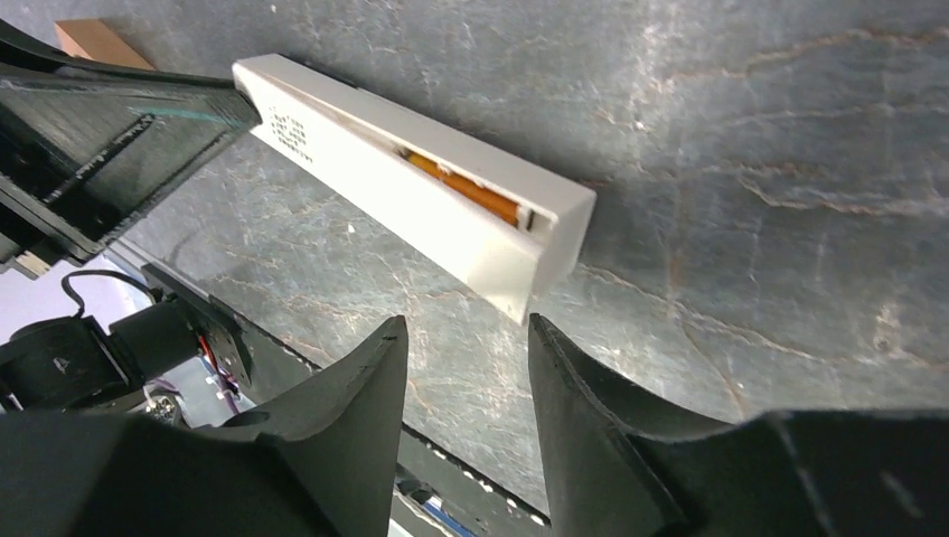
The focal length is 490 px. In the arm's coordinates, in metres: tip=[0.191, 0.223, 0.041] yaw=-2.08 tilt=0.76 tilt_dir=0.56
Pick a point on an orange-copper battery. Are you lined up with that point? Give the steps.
Orange-copper battery: at (464, 186)
Going straight down, the gripper lands at: (528, 280)
Error right in the image ≈ -0.007 m
Error up in the image ≈ 0.042 m
Image right, in the arm's axes = (cos(yaw), sin(yaw)) = (cos(-2.08), sin(-2.08)) = (-0.487, -0.873)
Image up, in the arm's axes = (-sin(yaw), cos(yaw)) = (0.873, -0.487)
Move = error right · image right + error up · image up = -0.007 · (-0.487, -0.873) + 0.042 · (0.873, -0.487) = (0.040, -0.014) m
Target = tip + move = (0.191, 0.223) + (0.040, -0.014) = (0.231, 0.209) m
Distance to move = √(0.040² + (-0.014)²) = 0.042 m
Lined up (within 0.02 m)? 0.042 ≥ 0.02, so no
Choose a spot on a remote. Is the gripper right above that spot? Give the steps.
Remote: at (370, 168)
Going straight down, the gripper lands at: (528, 280)
Error right in the image ≈ -0.043 m
Error up in the image ≈ 0.040 m
Image right, in the arm's axes = (cos(yaw), sin(yaw)) = (cos(-2.08), sin(-2.08)) = (-0.487, -0.873)
Image up, in the arm's axes = (-sin(yaw), cos(yaw)) = (0.873, -0.487)
Move = error right · image right + error up · image up = -0.043 · (-0.487, -0.873) + 0.040 · (0.873, -0.487) = (0.056, 0.018) m
Target = tip + move = (0.191, 0.223) + (0.056, 0.018) = (0.247, 0.241) m
Distance to move = √(0.056² + 0.018²) = 0.059 m
Lined up (within 0.02 m)? 0.059 ≥ 0.02, so no
